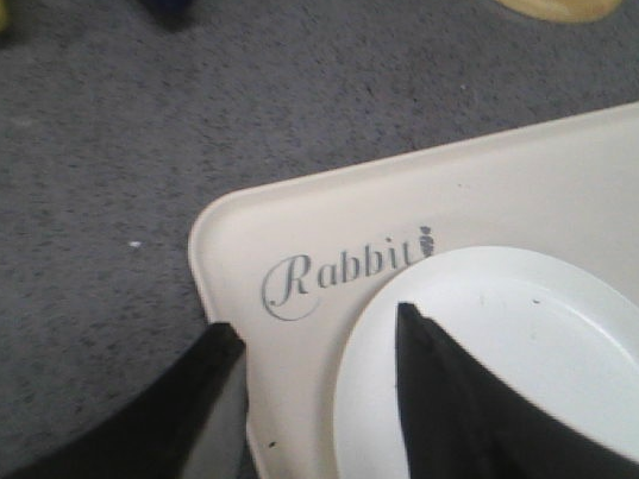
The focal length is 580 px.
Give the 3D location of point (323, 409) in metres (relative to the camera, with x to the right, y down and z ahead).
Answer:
(0.002, 0.076, 0.264)

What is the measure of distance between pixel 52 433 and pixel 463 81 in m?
0.304

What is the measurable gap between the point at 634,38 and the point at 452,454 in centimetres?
44.5

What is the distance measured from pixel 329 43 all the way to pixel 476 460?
32.9 centimetres

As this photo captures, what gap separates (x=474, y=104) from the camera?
14.58 inches

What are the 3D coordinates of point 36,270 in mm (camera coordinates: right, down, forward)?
(-130, 14, 269)

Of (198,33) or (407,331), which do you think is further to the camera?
(198,33)

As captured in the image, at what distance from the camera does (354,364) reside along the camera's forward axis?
262 mm

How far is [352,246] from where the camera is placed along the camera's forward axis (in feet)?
0.992

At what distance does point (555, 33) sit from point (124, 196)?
32.1 cm

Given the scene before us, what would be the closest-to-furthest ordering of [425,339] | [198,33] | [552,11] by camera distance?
1. [425,339]
2. [198,33]
3. [552,11]

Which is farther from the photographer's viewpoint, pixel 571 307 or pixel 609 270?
pixel 609 270

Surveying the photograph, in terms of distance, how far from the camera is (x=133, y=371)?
25.8 centimetres

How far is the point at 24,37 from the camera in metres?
0.325

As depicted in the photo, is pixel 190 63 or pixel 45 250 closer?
pixel 45 250

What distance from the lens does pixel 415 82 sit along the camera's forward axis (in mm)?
370

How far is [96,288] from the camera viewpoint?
27.1cm

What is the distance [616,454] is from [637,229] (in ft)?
1.032

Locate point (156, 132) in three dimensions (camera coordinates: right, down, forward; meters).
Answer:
(-0.088, -0.058, 0.315)

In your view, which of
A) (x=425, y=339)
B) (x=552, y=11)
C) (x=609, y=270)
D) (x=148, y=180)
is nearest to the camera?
(x=425, y=339)

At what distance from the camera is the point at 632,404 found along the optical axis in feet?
0.957

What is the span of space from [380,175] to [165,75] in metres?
0.136

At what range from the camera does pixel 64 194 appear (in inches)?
11.36
